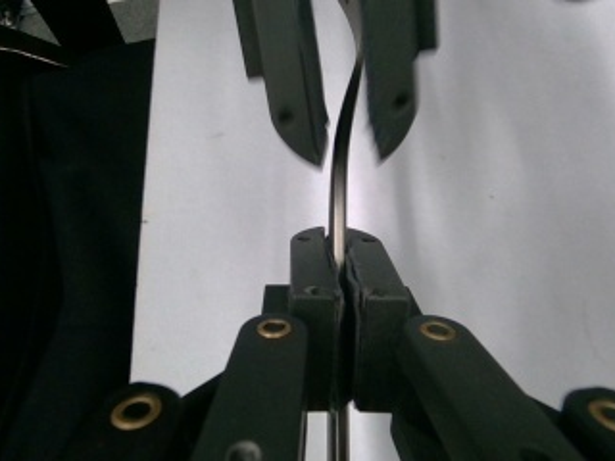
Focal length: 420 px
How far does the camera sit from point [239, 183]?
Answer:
0.164 m
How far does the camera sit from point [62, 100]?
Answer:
0.267 m
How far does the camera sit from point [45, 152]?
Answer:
0.252 m
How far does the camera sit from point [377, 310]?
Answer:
0.071 m
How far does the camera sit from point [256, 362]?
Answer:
0.061 m
